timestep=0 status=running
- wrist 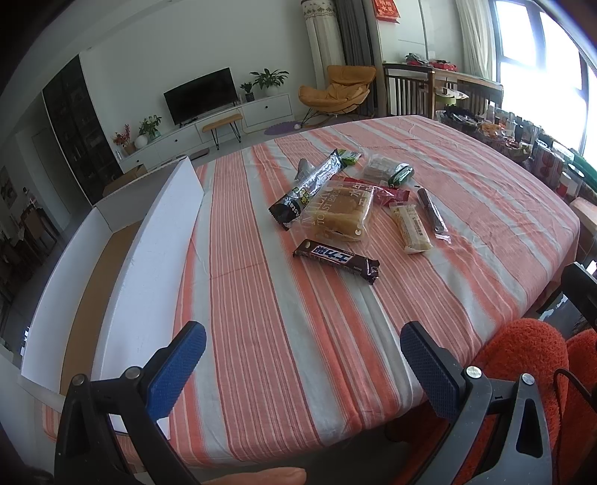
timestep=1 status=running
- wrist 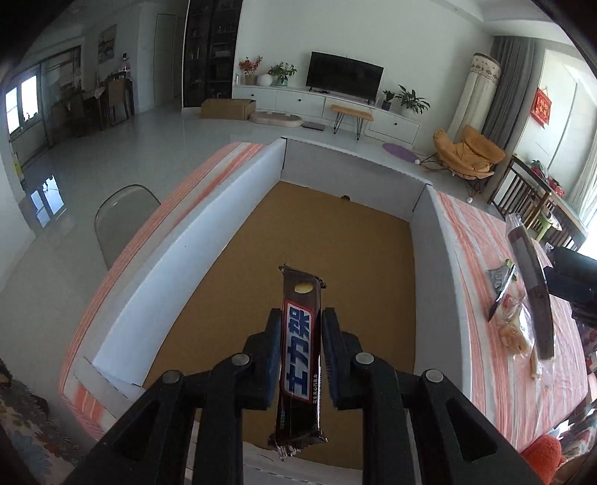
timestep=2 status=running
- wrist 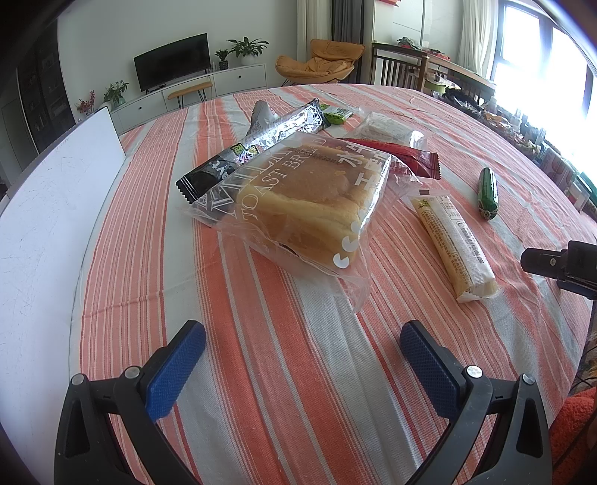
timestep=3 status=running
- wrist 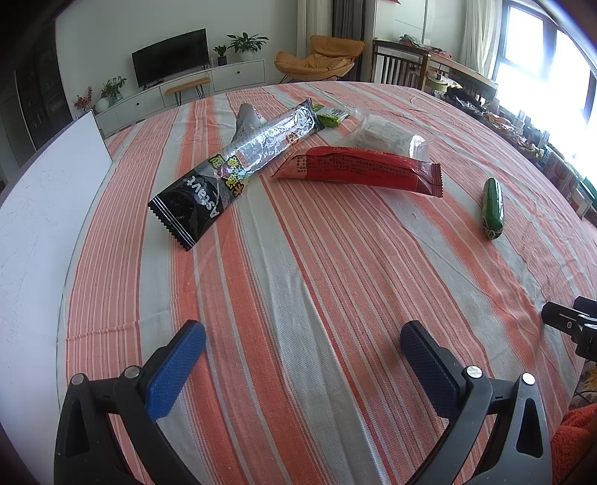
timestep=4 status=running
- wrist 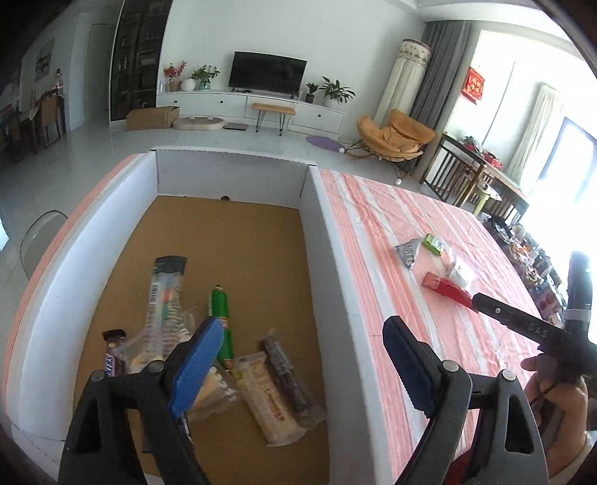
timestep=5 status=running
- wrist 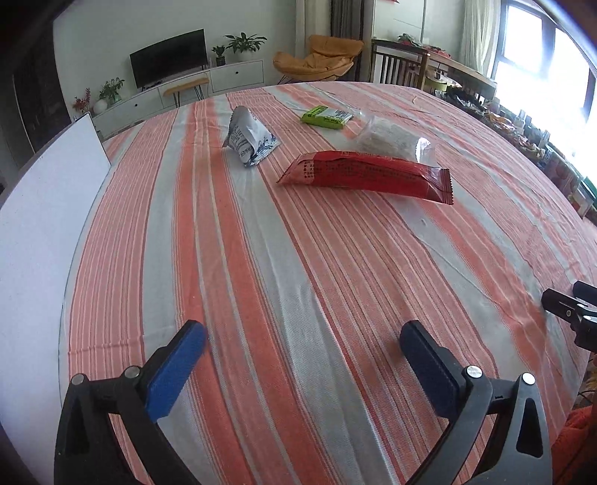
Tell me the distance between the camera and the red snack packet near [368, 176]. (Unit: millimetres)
156 millimetres

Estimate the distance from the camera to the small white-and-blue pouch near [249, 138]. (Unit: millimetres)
191 millimetres

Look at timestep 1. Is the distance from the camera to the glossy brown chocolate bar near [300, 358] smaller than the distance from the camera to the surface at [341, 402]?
nope

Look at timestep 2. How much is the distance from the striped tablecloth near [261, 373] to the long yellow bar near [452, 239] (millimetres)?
142 millimetres

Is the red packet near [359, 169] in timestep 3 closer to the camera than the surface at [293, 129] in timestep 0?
yep

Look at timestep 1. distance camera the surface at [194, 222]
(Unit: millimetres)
232 millimetres

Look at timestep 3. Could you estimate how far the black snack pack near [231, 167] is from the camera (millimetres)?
161 millimetres

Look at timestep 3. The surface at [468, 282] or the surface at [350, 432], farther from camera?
the surface at [468, 282]

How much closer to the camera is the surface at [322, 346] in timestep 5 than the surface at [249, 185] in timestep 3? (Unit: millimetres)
76 millimetres

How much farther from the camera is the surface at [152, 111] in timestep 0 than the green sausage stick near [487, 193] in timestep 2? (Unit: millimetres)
1850 millimetres

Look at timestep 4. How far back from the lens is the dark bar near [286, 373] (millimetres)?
203 millimetres

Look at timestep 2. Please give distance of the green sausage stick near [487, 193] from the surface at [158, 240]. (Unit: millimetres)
295 millimetres

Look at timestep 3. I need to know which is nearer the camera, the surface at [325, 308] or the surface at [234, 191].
the surface at [325, 308]

